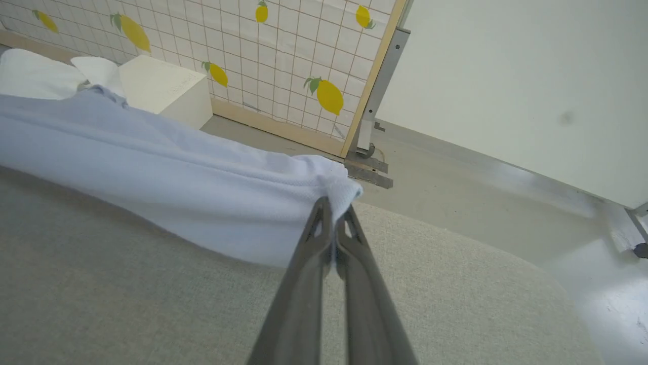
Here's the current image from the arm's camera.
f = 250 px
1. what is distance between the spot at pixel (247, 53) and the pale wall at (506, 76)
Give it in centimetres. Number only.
73.9
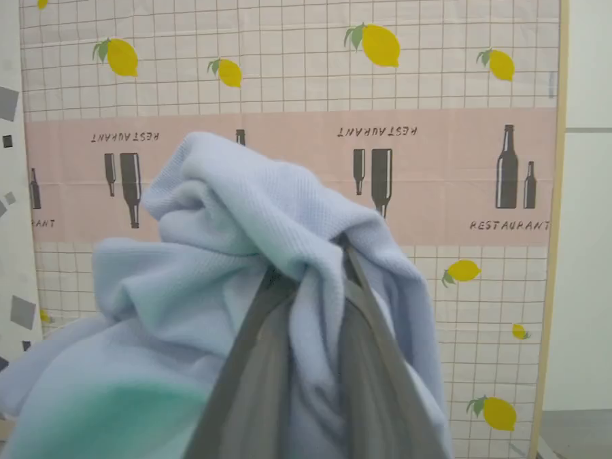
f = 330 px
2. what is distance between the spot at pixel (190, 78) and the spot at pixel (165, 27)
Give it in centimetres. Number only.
12.5
